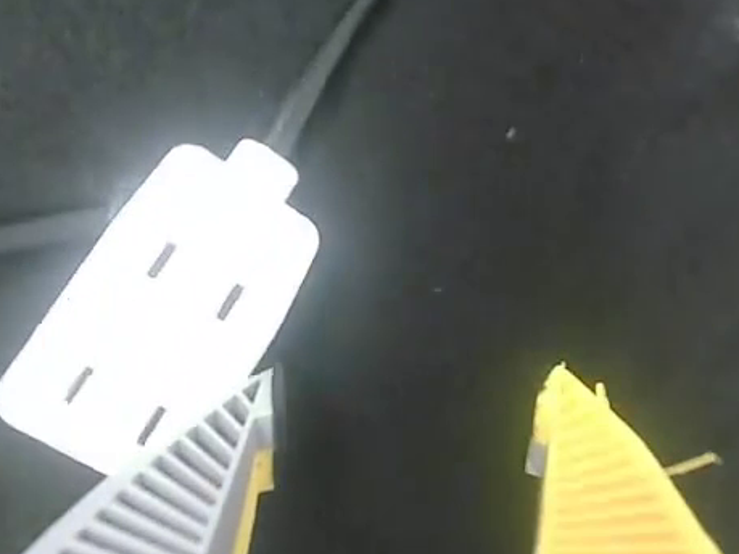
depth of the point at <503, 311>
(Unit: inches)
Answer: Approx. 5.7 inches.
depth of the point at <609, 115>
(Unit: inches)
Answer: Approx. 6.0 inches.
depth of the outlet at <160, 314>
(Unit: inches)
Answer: Approx. 5.0 inches.
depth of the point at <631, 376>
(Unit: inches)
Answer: Approx. 6.0 inches.
